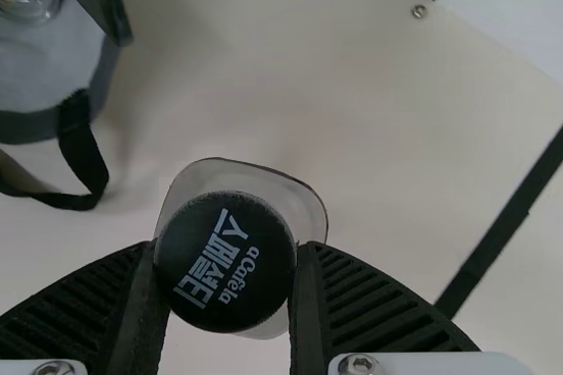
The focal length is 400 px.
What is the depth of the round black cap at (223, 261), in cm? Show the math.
True size ≈ 3.7 cm
Edges: (155, 261), (295, 261)
Size in pixels = 295 - 155 = 140 px
Depth = focal length · true size / size in pixels = 400 · 3.7 / 140 = 10.6 cm
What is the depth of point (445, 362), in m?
0.065
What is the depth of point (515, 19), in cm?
33.1
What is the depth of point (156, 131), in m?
0.346
